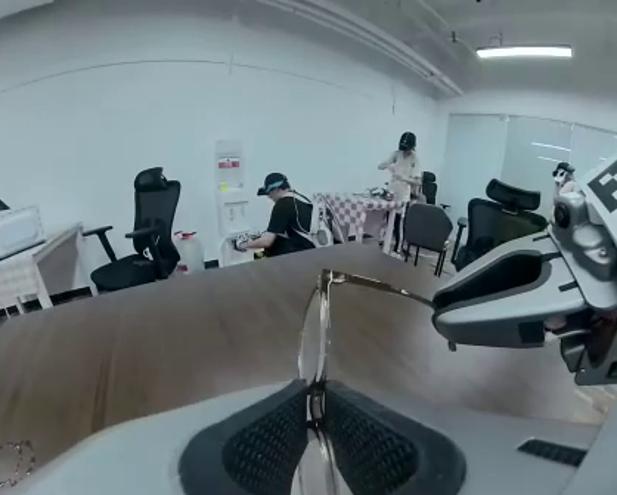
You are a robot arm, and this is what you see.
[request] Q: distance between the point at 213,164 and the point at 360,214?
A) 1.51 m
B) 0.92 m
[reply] A)
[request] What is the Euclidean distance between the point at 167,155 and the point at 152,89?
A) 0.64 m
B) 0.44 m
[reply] A)
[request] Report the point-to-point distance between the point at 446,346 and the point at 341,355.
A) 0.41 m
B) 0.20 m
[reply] B)
